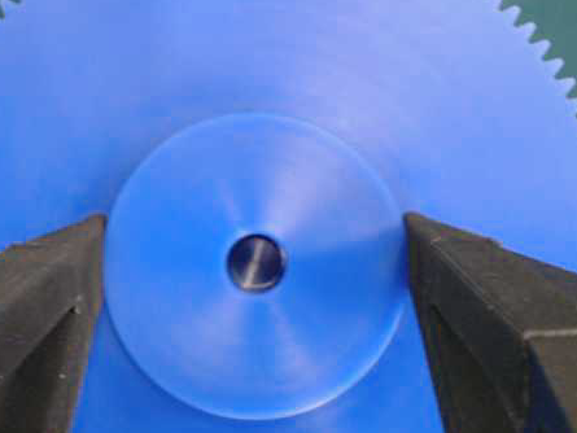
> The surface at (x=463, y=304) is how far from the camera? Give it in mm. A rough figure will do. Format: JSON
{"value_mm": 122}
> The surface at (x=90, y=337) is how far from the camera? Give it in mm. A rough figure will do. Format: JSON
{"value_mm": 153}
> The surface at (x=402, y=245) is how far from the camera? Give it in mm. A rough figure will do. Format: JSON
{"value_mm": 162}
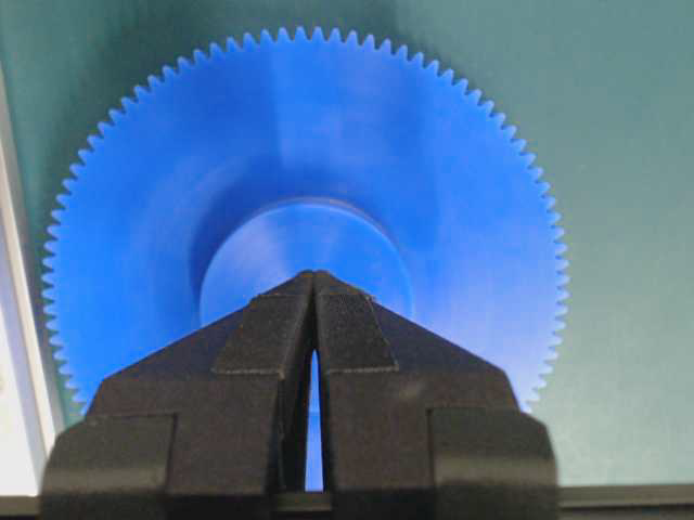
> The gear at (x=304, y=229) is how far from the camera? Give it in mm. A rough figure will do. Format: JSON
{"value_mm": 203}
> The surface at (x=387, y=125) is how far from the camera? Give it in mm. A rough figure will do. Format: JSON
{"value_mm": 205}
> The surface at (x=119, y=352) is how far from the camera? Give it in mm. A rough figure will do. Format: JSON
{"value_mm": 217}
